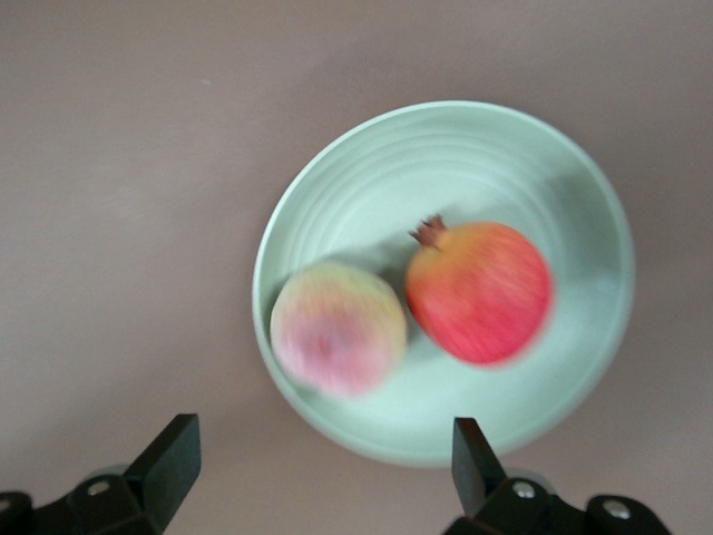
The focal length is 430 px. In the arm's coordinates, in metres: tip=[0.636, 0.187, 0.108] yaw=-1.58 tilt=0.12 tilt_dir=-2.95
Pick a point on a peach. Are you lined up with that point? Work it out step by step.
Peach: pixel (338, 323)
Where the gripper would land: (334, 363)
Error right in the image ~ 0.002 m
Error up in the image ~ 0.020 m
Image right, in the arm's axes = (cos(yaw), sin(yaw)) = (cos(-1.58), sin(-1.58)) = (-0.009, -1.000)
Image up, in the arm's axes = (-sin(yaw), cos(yaw)) = (1.000, -0.009)
Move = error right * image right + error up * image up = 0.002 * (-0.009, -1.000) + 0.020 * (1.000, -0.009) = (0.020, -0.002) m
New position = tip + move = (0.636, 0.187) + (0.020, -0.002) = (0.656, 0.185) m
Distance to move = sqrt(0.020**2 + (-0.002)**2) = 0.02010 m
Lined up (within 0.02 m)? 0.02010 >= 0.02, so no
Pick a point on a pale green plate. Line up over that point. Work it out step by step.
Pale green plate: pixel (457, 161)
Where the gripper would land: (334, 363)
Error right in the image ~ 0.073 m
Error up in the image ~ 0.099 m
Image right, in the arm's axes = (cos(yaw), sin(yaw)) = (cos(-1.58), sin(-1.58)) = (-0.009, -1.000)
Image up, in the arm's axes = (-sin(yaw), cos(yaw)) = (1.000, -0.009)
Move = error right * image right + error up * image up = 0.073 * (-0.009, -1.000) + 0.099 * (1.000, -0.009) = (0.098, -0.074) m
New position = tip + move = (0.636, 0.187) + (0.098, -0.074) = (0.734, 0.113) m
Distance to move = sqrt(0.098**2 + (-0.074)**2) = 0.123 m
Lined up already (within 0.02 m)? 0.123 >= 0.02, so no
